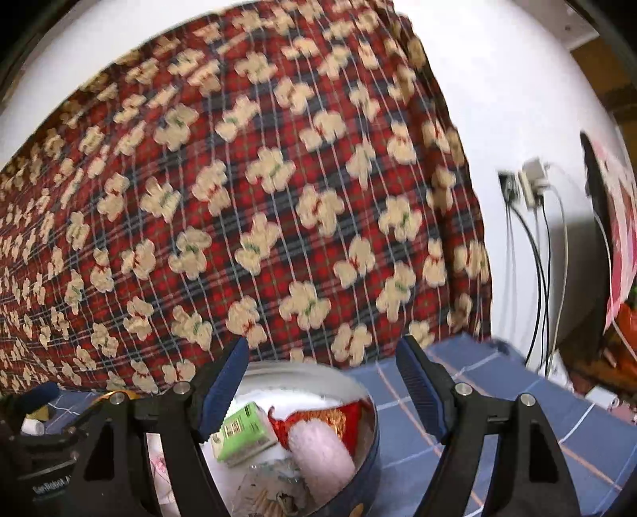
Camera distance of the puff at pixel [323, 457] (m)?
It's 0.125 metres away.
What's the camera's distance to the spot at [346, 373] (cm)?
It's roughly 36.5 centimetres from the lens.
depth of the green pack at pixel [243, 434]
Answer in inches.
Somewhere near 7.5 inches.
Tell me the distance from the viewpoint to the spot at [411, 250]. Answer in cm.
37.5 centimetres or so.
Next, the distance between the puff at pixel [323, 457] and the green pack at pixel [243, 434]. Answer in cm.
Somewhere around 10.8 centimetres.
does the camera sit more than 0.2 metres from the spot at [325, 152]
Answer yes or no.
yes
